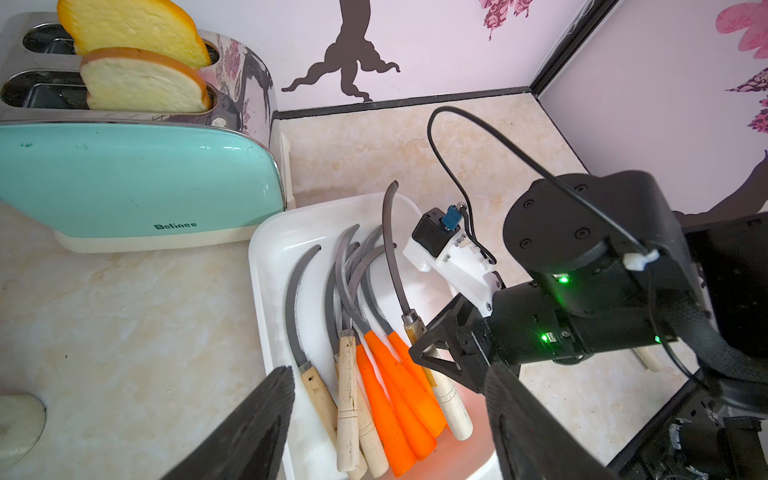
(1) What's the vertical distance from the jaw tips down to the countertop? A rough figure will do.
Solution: To bring its tips level with the countertop, the hand must descend 12 inches.
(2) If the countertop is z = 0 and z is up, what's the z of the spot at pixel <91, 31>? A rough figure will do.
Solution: Measured up from the countertop, the spot at pixel <91, 31> is at 8 inches.
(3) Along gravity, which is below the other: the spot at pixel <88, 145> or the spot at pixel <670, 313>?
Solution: Of the spot at pixel <88, 145> and the spot at pixel <670, 313>, the spot at pixel <88, 145> is lower.
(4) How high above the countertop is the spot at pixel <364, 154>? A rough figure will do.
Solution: Measured up from the countertop, the spot at pixel <364, 154> is at 0 inches.
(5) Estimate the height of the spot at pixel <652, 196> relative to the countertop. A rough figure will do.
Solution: Relative to the countertop, the height of the spot at pixel <652, 196> is 13 inches.
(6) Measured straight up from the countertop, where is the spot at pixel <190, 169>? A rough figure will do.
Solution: The spot at pixel <190, 169> is 6 inches above the countertop.
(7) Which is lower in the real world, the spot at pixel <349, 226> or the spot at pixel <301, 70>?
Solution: Of the spot at pixel <349, 226> and the spot at pixel <301, 70>, the spot at pixel <349, 226> is lower.
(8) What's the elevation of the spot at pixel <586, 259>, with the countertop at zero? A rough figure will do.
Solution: Relative to the countertop, the height of the spot at pixel <586, 259> is 12 inches.
